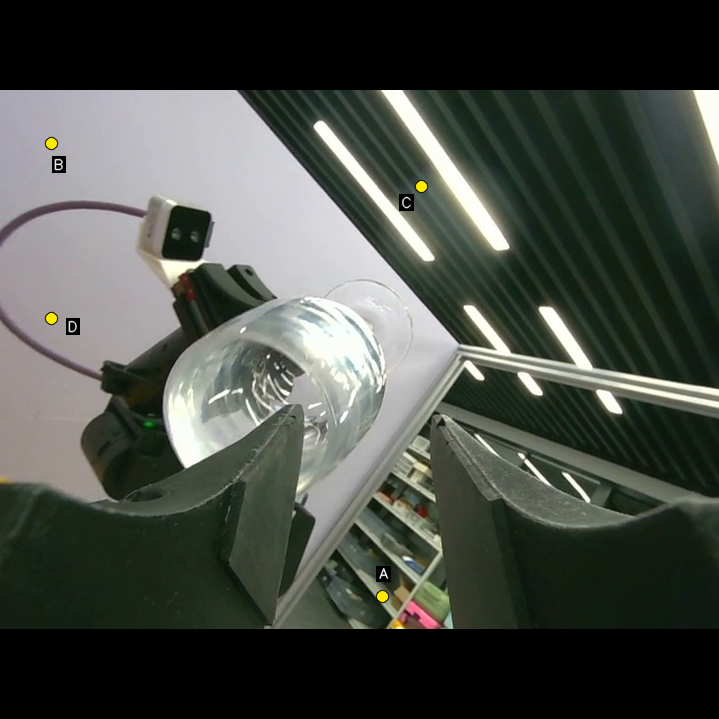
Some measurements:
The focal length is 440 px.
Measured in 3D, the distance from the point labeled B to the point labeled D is 262 mm.
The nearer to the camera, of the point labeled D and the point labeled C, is the point labeled D.
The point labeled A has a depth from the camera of 4268 mm.
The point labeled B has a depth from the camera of 649 mm.
